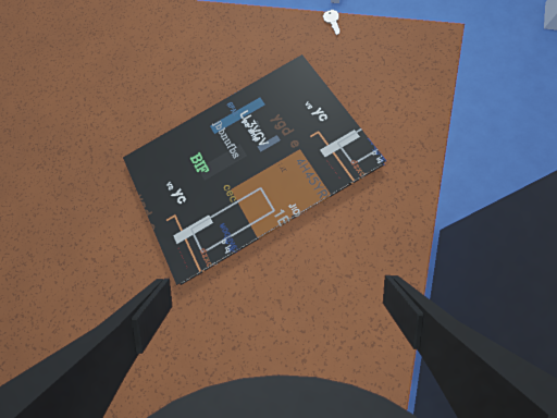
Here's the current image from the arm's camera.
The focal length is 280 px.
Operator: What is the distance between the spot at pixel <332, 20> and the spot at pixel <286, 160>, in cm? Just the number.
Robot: 20.4
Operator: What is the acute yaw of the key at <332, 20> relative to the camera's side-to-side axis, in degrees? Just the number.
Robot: 78
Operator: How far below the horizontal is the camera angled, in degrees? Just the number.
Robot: 72
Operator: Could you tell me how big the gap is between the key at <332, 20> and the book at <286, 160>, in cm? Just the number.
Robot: 5.4
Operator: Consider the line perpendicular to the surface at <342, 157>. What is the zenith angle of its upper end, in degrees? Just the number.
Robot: 0
